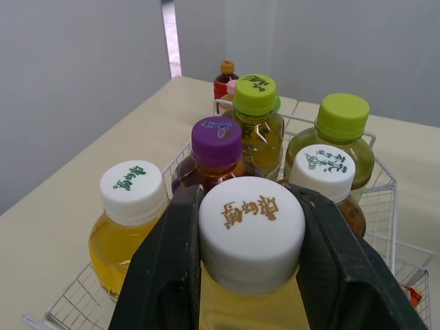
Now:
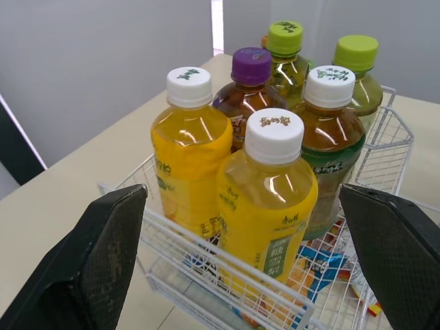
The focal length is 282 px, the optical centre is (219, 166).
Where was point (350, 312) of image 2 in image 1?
out of view
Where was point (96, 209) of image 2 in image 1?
on the gripper
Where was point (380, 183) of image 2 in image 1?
hidden
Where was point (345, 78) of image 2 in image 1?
[344, 168]
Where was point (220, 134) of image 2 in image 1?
hidden
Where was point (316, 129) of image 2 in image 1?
hidden
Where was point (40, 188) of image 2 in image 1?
out of view
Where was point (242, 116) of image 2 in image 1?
hidden
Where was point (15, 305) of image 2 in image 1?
on the gripper
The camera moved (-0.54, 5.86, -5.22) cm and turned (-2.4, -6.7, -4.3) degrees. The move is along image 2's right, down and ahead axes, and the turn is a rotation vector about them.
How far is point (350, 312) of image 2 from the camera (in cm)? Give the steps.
Same point in image 1: out of view, so can't triangulate
Depth ≈ 33.7 cm
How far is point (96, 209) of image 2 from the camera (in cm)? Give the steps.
Same point in image 1: it moves with the camera, so can't triangulate
Depth ≈ 7.5 cm
